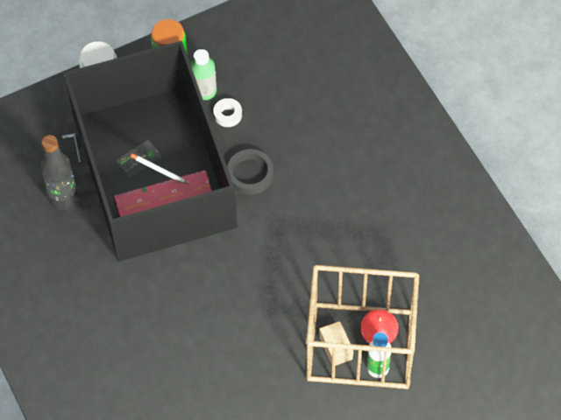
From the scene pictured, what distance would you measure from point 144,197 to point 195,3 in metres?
1.558

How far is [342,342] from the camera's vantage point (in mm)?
3395

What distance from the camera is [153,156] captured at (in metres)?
3.659

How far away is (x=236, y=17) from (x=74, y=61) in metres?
1.142

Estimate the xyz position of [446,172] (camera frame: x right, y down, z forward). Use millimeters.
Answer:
(355, -80, 3635)

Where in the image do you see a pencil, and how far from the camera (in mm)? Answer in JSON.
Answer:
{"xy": [158, 168], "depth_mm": 3497}

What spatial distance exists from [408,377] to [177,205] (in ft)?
1.890

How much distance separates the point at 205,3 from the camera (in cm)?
496.1

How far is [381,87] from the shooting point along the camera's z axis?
3.741 meters

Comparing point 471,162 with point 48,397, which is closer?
point 48,397

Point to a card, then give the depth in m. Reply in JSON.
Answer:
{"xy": [142, 152], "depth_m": 3.663}

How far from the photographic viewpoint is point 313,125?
369.6 centimetres

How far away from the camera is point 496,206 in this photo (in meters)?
3.594

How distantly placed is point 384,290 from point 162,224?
47.6 cm

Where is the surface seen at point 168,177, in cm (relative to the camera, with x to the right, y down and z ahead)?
(-23.9, -7.0, 363.4)

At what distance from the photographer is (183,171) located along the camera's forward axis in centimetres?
364.1

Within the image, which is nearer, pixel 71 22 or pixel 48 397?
pixel 48 397

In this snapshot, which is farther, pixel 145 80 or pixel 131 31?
pixel 131 31

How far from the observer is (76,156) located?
3.666 metres
